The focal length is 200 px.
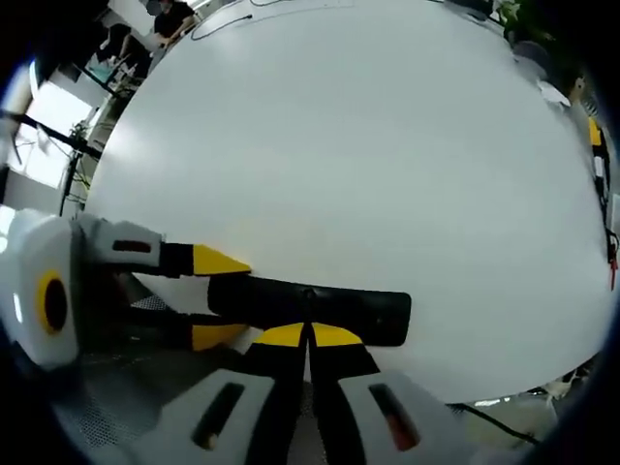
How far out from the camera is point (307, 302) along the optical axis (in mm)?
124

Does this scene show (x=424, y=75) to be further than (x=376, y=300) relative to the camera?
Yes

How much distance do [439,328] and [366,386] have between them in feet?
0.33

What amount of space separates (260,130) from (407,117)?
0.453 ft

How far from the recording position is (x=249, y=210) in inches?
6.51

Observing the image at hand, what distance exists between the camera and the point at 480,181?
0.12 metres

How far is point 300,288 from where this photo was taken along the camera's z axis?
0.13 meters

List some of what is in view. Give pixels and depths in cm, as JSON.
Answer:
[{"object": "remote", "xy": [310, 308], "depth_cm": 12.3}]

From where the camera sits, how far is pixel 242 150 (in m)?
0.18

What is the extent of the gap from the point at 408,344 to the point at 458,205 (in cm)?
10.8

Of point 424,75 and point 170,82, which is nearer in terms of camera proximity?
point 424,75

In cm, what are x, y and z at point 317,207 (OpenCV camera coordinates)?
(0.6, -1.8, 15.0)

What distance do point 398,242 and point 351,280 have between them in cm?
4.2

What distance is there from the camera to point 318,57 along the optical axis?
0.18 meters

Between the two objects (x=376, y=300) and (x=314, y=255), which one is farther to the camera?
(x=314, y=255)

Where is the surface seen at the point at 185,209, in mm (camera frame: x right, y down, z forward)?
(-131, -24, 189)

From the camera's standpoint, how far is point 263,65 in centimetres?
20.2

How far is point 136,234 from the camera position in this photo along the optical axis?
0.09 meters
